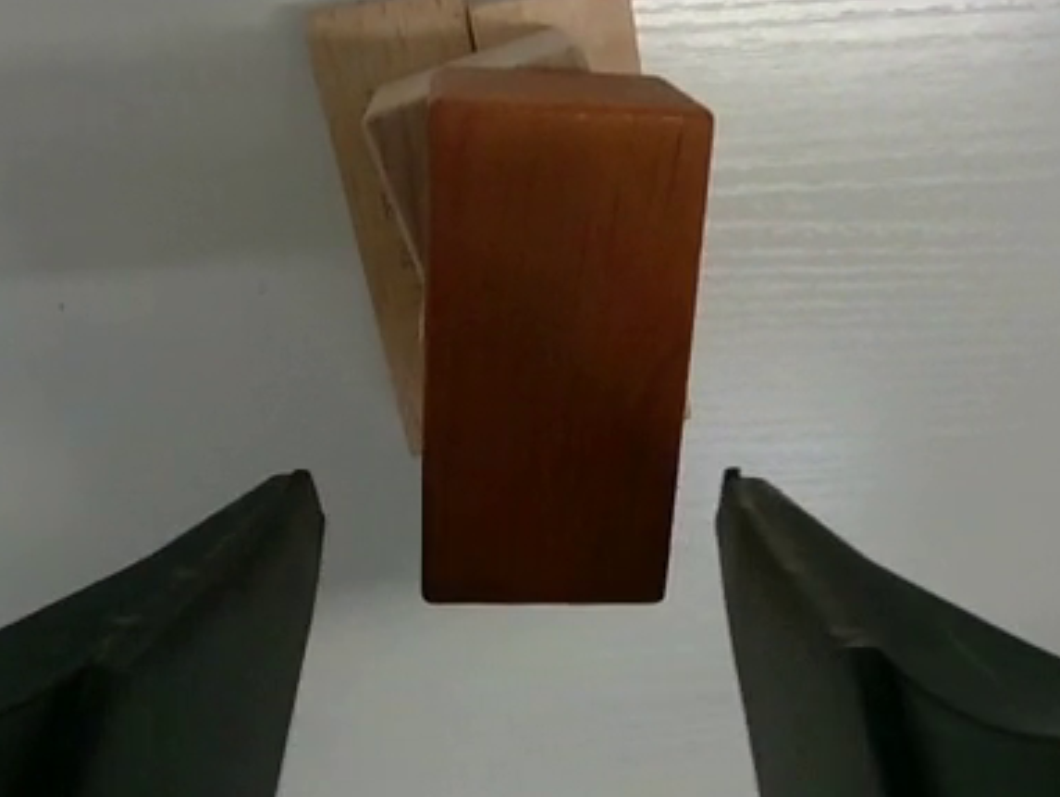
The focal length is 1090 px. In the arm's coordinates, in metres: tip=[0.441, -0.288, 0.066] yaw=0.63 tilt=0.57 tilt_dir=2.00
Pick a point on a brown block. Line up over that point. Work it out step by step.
Brown block: pixel (567, 176)
Where the gripper would land: (513, 495)
Error right in the picture ≈ 0.004 m
Error up in the picture ≈ 0.046 m
Picture right, in the arm's axes = (cos(yaw), sin(yaw)) = (cos(0.63), sin(0.63)) = (0.808, 0.589)
Picture up, in the arm's axes = (-sin(yaw), cos(yaw)) = (-0.589, 0.808)
Move = error right × picture right + error up × picture up = 0.004 × (0.808, 0.589) + 0.046 × (-0.589, 0.808) = (-0.024, 0.040) m
Target = tip + move = (0.441, -0.288) + (-0.024, 0.040) = (0.417, -0.248) m
Distance to move = √((-0.024)² + 0.040²) = 0.047 m
Already lined up (within 0.02 m)? 0.047 ≥ 0.02, so no
